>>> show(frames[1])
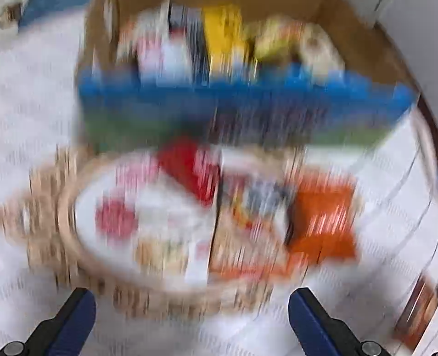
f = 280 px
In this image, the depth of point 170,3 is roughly 35 cm.
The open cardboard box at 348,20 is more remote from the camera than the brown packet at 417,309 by 9 cm.
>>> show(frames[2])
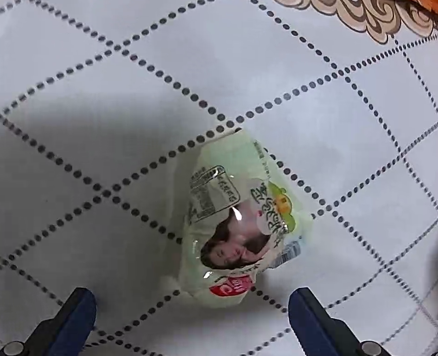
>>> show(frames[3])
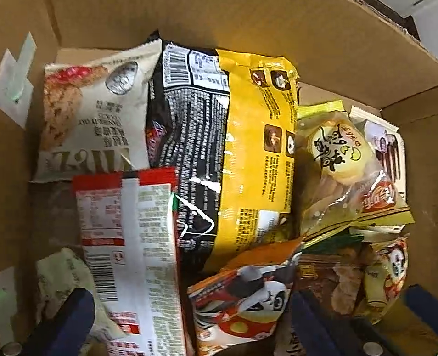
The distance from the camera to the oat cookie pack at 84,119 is 14 cm.
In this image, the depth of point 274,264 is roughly 14 cm.
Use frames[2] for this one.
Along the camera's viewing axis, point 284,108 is 12 cm out.
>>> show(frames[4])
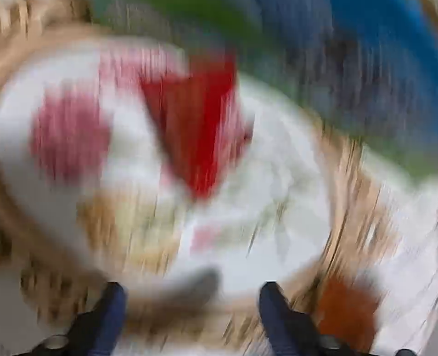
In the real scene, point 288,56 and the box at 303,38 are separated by 2 cm, point to point.
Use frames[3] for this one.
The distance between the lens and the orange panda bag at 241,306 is 14 cm.
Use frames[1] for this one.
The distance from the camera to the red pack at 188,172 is 26 cm.
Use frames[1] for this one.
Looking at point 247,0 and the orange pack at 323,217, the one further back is point 247,0.
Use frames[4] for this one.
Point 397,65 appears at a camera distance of 15 cm.
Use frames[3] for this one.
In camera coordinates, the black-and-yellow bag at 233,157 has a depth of 17 cm.
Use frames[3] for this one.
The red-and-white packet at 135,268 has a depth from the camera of 15 cm.
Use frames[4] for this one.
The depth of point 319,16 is 13 cm.
